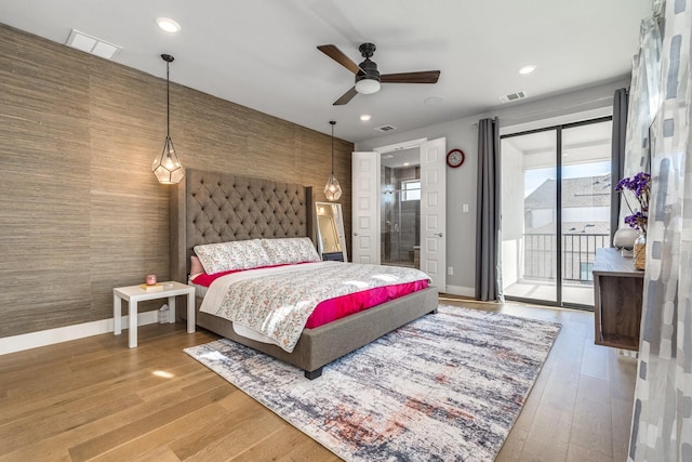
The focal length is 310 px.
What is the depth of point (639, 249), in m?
1.534
